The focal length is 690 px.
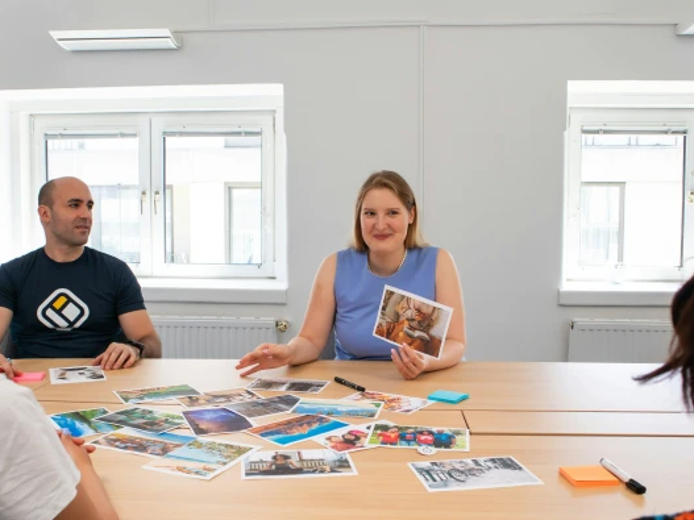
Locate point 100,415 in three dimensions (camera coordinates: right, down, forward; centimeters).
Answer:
(-60, 38, 163)

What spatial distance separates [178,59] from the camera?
3.62 meters

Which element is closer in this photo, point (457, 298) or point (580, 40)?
point (457, 298)

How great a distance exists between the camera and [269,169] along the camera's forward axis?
4.00m

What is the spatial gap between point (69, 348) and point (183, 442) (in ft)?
4.23

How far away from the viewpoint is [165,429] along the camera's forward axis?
1.53m

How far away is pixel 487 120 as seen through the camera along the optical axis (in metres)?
3.57

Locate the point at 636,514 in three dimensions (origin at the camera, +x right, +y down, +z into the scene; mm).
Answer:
(479, 422, 1173)

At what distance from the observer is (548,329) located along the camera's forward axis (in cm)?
364

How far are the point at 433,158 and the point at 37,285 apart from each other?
203cm

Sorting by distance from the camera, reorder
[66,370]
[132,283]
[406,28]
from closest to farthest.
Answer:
[66,370] < [132,283] < [406,28]

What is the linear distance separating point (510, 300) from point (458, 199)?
59 centimetres

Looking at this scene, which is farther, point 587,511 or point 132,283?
point 132,283

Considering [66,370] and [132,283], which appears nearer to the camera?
[66,370]

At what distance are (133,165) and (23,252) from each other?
2.79 feet

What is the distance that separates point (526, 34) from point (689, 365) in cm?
317

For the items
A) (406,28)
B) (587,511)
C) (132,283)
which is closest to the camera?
(587,511)

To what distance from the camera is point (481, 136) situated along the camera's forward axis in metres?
3.58

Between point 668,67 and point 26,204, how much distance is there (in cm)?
363

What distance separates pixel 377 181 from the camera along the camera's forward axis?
247 centimetres

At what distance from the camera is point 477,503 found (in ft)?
3.86

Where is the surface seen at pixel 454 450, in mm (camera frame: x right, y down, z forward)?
(222, 394, 1436)

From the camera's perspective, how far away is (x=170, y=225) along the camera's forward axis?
4.05m
